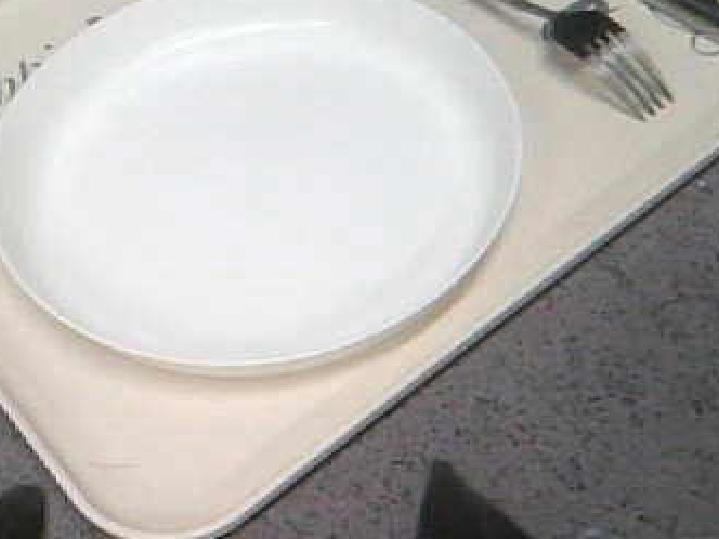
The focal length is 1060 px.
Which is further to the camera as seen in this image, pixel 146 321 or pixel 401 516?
pixel 146 321

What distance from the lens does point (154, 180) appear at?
37.6cm

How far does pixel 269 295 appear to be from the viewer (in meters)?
0.343

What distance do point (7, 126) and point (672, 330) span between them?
23.3 centimetres

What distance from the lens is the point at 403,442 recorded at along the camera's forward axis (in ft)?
1.019

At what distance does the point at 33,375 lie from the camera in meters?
0.328

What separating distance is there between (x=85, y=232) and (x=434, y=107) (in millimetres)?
133

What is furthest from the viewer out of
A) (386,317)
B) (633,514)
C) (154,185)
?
(154,185)

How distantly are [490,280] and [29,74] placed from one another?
204 millimetres

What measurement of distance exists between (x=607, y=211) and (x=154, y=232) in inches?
5.96

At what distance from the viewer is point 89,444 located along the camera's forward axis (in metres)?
0.313

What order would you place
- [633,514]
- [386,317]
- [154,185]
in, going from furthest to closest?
[154,185] > [386,317] > [633,514]

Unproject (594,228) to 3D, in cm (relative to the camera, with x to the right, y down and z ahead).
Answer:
(7.6, -1.3, 35.9)

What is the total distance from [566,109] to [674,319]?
0.312ft

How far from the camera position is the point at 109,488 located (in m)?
0.303

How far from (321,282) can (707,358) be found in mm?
117

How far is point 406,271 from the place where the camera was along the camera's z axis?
34.6 centimetres

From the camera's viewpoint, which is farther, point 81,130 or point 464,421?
point 81,130

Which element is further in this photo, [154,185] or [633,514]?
[154,185]

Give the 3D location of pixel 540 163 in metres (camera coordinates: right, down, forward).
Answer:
(0.062, -0.036, 0.377)

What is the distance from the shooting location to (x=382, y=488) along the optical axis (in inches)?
11.87

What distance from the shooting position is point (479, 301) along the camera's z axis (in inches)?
13.45

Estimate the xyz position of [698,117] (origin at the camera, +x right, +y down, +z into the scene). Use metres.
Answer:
(0.116, -0.052, 0.387)
